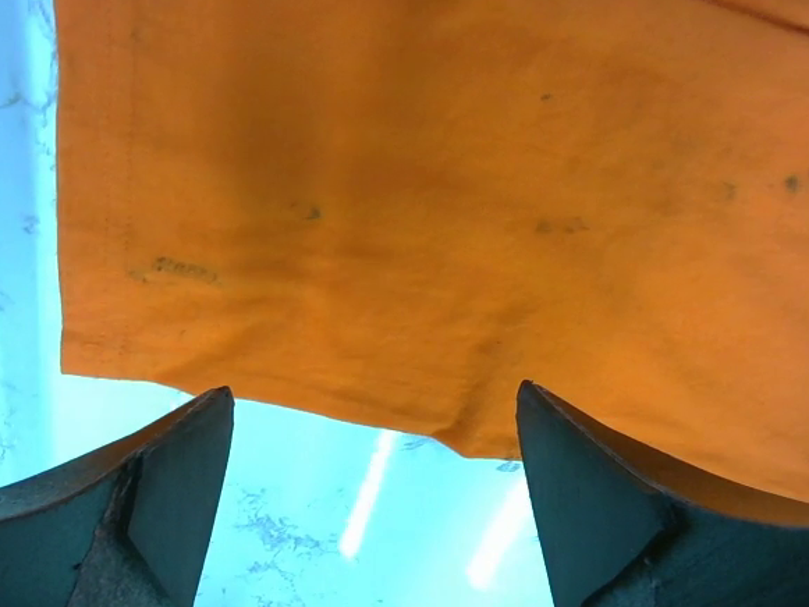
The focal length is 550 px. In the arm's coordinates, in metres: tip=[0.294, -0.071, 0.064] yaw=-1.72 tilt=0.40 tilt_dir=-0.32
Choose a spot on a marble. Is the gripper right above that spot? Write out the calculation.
Marble: at (359, 531)
Going straight down, the gripper lands at: (362, 312)
Error right in the image ≈ -0.002 m
Error up in the image ≈ -0.119 m
Image right, in the arm's axes = (cos(yaw), sin(yaw)) = (cos(-1.72), sin(-1.72)) = (-0.149, -0.989)
Image up, in the arm's axes = (-sin(yaw), cos(yaw)) = (0.989, -0.149)
Move = error right × image right + error up × image up = -0.002 × (-0.149, -0.989) + (-0.119) × (0.989, -0.149) = (-0.117, 0.020) m
Goal = tip + move = (0.294, -0.071) + (-0.117, 0.020) = (0.177, -0.051) m
Distance to move = √((-0.117)² + 0.020²) = 0.119 m
Lined up (within 0.02 m)? 0.119 ≥ 0.02, so no
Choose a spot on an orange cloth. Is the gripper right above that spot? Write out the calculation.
Orange cloth: at (378, 210)
Going straight down, the gripper lands at: (362, 312)
Error right in the image ≈ 0.005 m
Error up in the image ≈ 0.038 m
Image right, in the arm's axes = (cos(yaw), sin(yaw)) = (cos(-1.72), sin(-1.72)) = (-0.149, -0.989)
Image up, in the arm's axes = (-sin(yaw), cos(yaw)) = (0.989, -0.149)
Move = error right × image right + error up × image up = 0.005 × (-0.149, -0.989) + 0.038 × (0.989, -0.149) = (0.037, -0.011) m
Goal = tip + move = (0.294, -0.071) + (0.037, -0.011) = (0.331, -0.082) m
Distance to move = √(0.037² + (-0.011)²) = 0.039 m
Lined up (within 0.02 m)? 0.039 ≥ 0.02, so no
